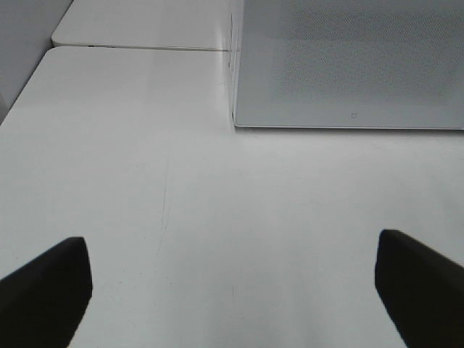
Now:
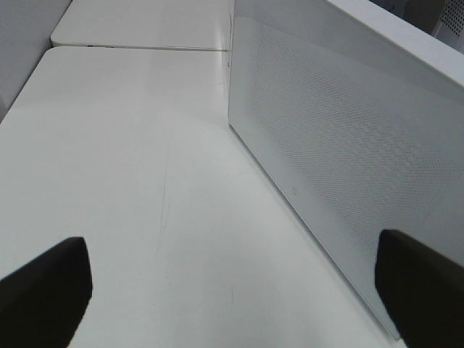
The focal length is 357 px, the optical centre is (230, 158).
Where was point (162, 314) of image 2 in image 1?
[162, 315]
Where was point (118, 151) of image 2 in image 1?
[118, 151]
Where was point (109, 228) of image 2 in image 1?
[109, 228]
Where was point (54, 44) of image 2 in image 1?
[55, 44]
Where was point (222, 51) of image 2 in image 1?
[223, 50]
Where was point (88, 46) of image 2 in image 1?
[88, 46]
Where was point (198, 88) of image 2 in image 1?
[198, 88]
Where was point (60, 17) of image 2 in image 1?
[61, 17]
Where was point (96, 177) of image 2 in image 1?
[96, 178]
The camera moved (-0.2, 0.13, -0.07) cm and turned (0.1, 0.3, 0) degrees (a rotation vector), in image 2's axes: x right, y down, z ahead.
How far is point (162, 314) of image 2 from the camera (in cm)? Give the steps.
In image 1: (162, 315)
Lens distortion: small
Without the rotation = (162, 315) rotated by (-0.1, -0.3, 0) degrees = (160, 316)
Parallax in x = 160 - 162 = -2 px, too small to triangulate
Estimated depth ≈ 36.1 cm
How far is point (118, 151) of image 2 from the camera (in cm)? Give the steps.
In image 1: (118, 151)
Lens distortion: small
Without the rotation = (118, 151) rotated by (-0.1, -0.3, 0) degrees = (116, 152)
Parallax in x = 116 - 118 = -2 px, too small to triangulate
Estimated depth ≈ 50.7 cm
